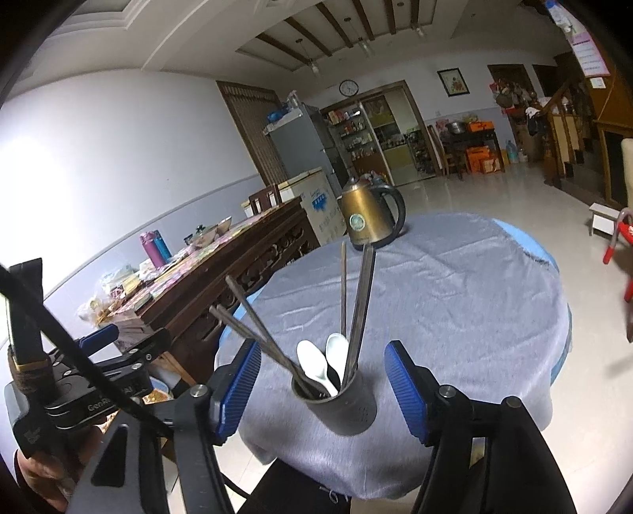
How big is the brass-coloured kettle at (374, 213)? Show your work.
Real span: about 21.2 cm
Opposite edges: (364, 179), (384, 245)
Apparent span = sqrt((384 - 364)^2 + (245 - 179)^2) = 69 px
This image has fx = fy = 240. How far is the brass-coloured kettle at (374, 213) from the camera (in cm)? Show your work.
Distance = focal length * real span / apparent span = 240 * 21.2 / 69 = 73.7 cm
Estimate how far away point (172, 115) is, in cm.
152.9
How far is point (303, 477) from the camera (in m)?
0.297
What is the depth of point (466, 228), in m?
0.605
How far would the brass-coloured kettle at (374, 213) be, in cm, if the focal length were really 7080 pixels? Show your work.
Distance = focal length * real span / apparent span = 7080 * 21.2 / 69 = 2175.3 cm
